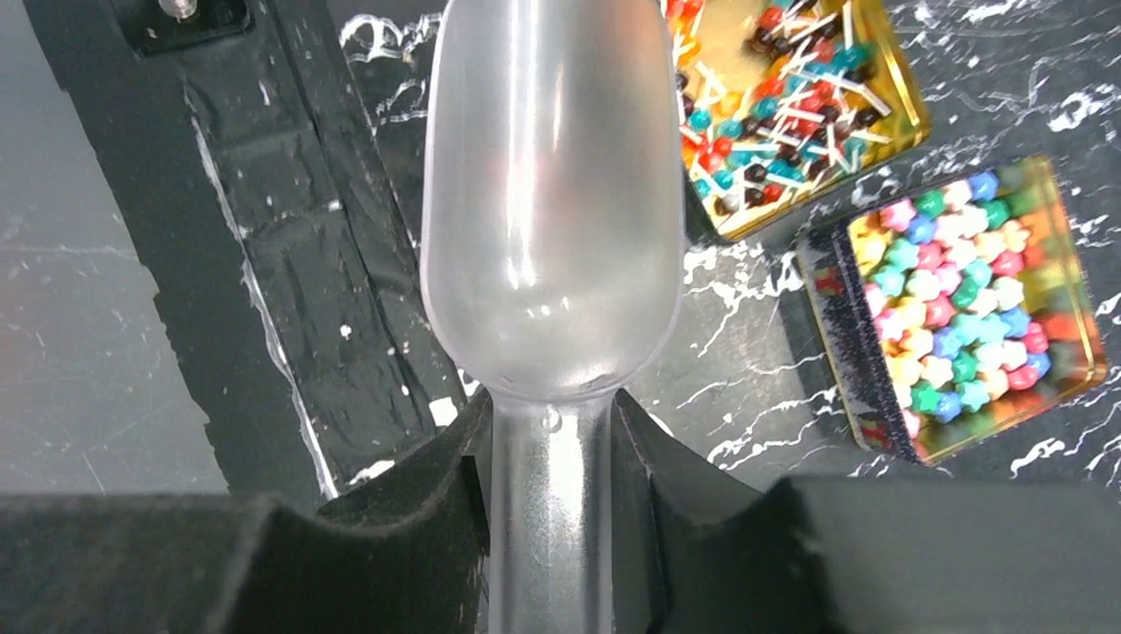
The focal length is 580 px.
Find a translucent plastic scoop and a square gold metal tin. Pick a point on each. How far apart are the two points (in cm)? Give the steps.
Translucent plastic scoop: at (554, 234), depth ≈ 10.6 cm
Square gold metal tin: at (1056, 293), depth ≈ 41.6 cm
Offset across the image ≈ 36.5 cm
Depth offset = 41.6 − 10.6 = 31.0 cm
Straight-line distance = √(offset across the image² + depth offset²) = √(36.5² + 31.0²) = 47.9 cm
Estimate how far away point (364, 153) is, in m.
0.360
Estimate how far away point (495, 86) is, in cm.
10.2
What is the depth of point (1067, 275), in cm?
40.5
